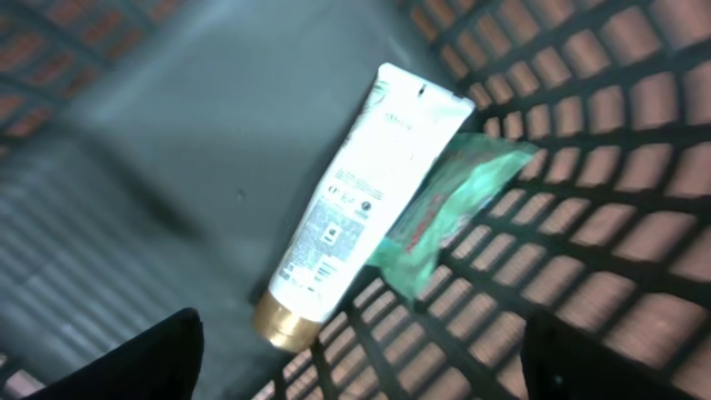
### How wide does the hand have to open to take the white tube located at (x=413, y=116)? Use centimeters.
5.9 cm

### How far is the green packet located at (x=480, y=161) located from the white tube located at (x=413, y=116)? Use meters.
0.057 m

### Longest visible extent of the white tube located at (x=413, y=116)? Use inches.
7.4 in

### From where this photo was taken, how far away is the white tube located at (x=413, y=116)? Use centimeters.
25.7 cm

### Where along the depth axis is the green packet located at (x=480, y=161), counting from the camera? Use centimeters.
23.9 cm

